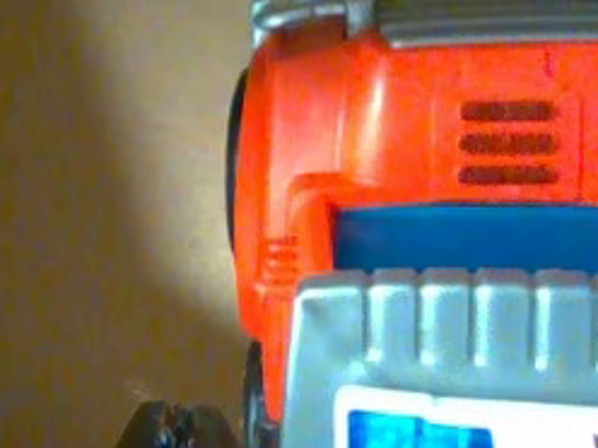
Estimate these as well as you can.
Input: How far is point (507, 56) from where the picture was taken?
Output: approximately 8 centimetres
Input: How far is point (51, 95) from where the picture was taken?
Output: approximately 13 centimetres
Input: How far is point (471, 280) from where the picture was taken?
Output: approximately 8 centimetres
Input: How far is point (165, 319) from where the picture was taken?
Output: approximately 15 centimetres
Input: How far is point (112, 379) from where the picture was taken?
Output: approximately 15 centimetres
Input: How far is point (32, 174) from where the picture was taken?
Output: approximately 14 centimetres
